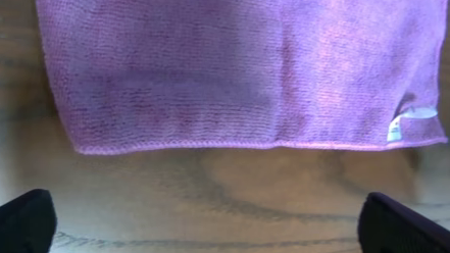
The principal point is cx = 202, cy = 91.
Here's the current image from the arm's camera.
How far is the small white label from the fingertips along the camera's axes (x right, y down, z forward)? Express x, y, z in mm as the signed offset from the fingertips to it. (147, -19, 128)
